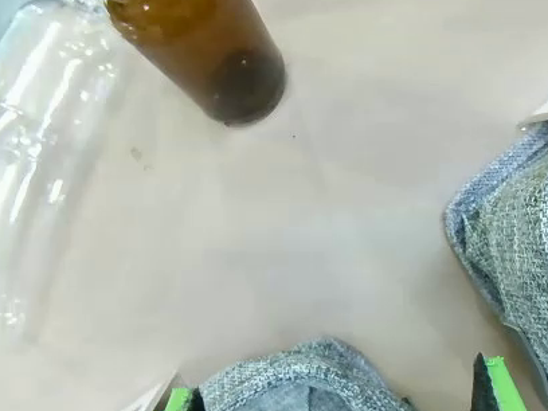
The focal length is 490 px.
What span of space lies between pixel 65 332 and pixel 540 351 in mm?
264

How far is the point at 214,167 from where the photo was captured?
275 millimetres

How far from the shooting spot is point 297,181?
0.859ft

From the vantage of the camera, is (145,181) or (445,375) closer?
(445,375)

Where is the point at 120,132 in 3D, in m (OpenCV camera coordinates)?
(-0.097, -0.047, 0.296)

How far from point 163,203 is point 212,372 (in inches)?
3.95

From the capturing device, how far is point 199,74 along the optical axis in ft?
0.700

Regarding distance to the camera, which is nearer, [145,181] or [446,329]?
[446,329]

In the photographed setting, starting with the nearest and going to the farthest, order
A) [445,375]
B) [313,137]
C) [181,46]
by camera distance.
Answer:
1. [181,46]
2. [445,375]
3. [313,137]

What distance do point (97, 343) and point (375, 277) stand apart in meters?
0.169

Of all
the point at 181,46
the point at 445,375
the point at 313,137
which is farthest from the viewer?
the point at 313,137

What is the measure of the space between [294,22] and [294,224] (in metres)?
0.124

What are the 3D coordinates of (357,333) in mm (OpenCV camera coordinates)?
(42, 65, 239)

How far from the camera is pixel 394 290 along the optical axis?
0.239 meters

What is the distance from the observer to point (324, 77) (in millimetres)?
270

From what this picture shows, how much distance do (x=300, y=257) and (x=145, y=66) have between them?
160mm

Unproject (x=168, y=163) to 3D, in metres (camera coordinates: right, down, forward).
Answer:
(-0.062, -0.025, 0.283)

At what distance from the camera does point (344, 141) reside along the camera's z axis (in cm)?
26.0

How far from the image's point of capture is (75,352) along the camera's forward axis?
27.6cm

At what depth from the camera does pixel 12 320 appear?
0.961 ft

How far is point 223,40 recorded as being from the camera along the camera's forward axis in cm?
19.8

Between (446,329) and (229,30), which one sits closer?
(229,30)

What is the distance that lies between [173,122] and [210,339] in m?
0.128
